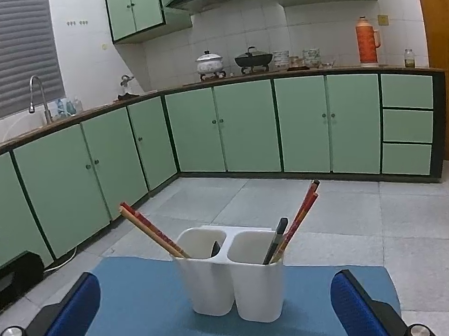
Quick one: the white utensil holder at <224, 278> narrower than 24 centimetres?
yes
Toward the white utensil holder at <224, 278>: must the faucet at <32, 108> shift left or right in the frame?
right
Depth check: is the white utensil holder at <224, 278> closer to or farther from the camera than the faucet at <32, 108> is? Answer closer or farther.
closer
